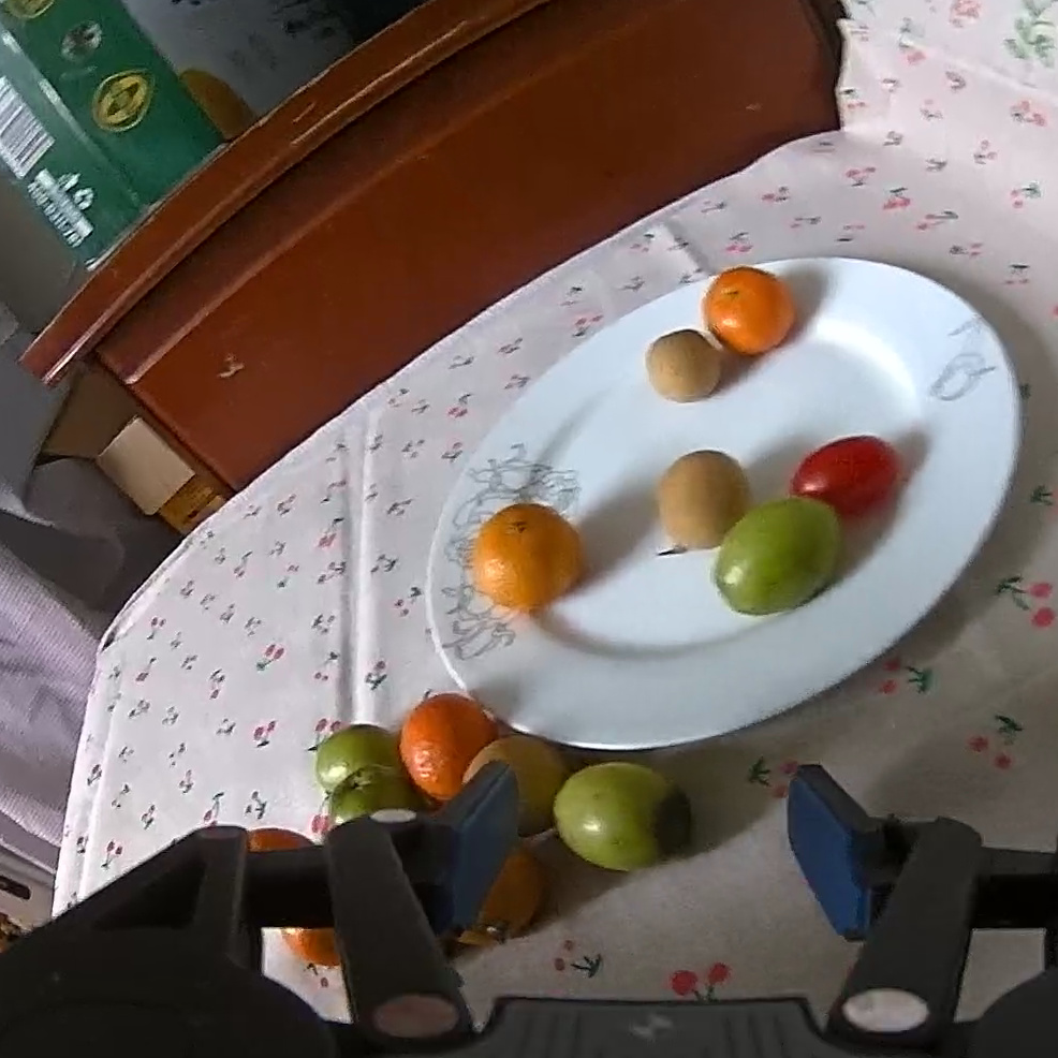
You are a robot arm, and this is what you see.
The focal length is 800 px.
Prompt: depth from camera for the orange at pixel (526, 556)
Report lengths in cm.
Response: 24.1

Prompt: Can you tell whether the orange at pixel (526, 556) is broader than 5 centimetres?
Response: no

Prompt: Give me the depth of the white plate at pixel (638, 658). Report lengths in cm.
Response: 22.5

